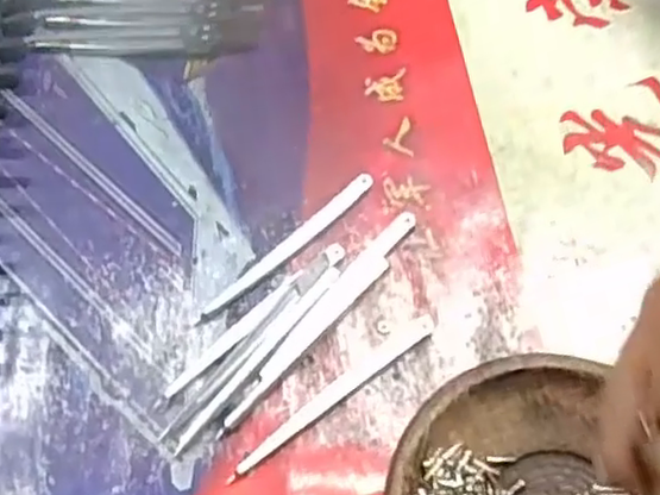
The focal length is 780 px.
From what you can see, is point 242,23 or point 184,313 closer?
point 184,313

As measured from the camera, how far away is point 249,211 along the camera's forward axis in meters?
0.331

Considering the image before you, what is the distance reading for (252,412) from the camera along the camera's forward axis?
290 mm

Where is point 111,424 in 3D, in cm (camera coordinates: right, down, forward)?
(-8.2, 6.6, 29.0)

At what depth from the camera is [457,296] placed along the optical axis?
0.310 meters

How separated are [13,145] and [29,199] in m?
0.030

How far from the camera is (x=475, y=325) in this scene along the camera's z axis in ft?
0.999

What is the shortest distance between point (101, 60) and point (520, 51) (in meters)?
0.197

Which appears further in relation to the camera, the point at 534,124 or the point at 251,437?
the point at 534,124

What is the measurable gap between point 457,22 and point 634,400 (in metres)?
0.239

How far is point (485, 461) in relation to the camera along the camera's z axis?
272mm

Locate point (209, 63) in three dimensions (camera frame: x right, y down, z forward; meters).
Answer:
(-0.057, -0.087, 0.365)

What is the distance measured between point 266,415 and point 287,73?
0.161m

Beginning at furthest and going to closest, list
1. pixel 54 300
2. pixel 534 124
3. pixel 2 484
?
pixel 534 124, pixel 54 300, pixel 2 484

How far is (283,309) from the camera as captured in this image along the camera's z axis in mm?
304

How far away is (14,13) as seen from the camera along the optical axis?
0.375 m

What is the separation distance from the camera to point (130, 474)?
0.921ft

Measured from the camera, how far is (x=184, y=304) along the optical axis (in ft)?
1.020

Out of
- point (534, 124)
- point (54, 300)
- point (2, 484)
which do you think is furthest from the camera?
point (534, 124)

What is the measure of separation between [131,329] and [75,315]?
0.024 metres

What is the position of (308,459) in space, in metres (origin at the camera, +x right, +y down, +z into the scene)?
(-0.008, 0.077, 0.282)

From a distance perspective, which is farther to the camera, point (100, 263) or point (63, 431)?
point (100, 263)
